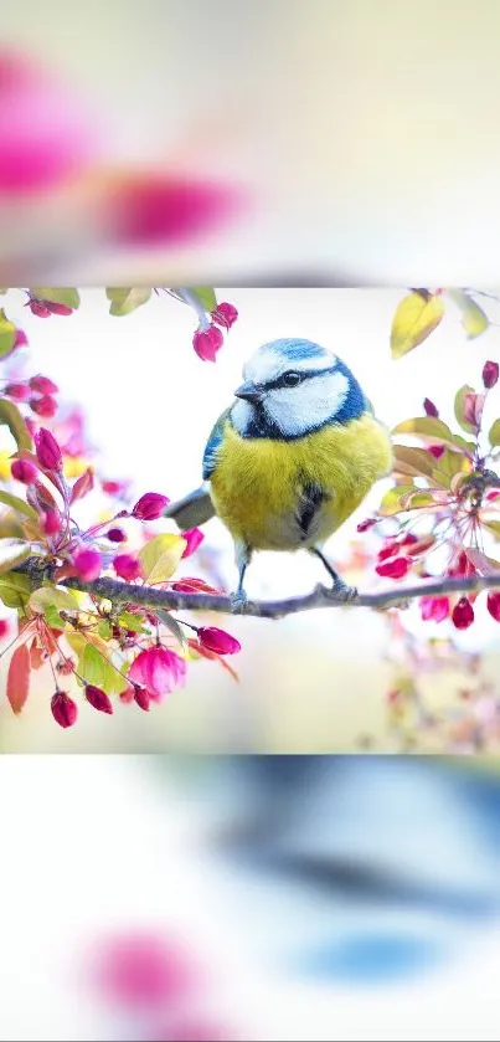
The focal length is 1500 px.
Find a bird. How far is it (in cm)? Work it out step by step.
Position in the image: (289, 457)
Edges: (232, 606), (331, 353)
Size in the image = √((331 - 232)² + (606 - 353)²) = 272 px
Physical size ≈ 7.3 cm
Distance = focal length · physical size / size in the image = 1500 · 7.3 / 272 = 40.3 cm
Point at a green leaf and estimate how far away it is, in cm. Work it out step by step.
Position in the image: (433, 432)
Edges: (398, 424), (474, 446)
Size in the image = √((474 - 398)² + (446 - 424)²) = 79 px
Physical size ≈ 2.1 cm
Distance = focal length · physical size / size in the image = 1500 · 2.1 / 79 = 39.9 cm
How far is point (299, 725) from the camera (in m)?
0.417
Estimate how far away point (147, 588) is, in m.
0.390
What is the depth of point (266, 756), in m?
0.414
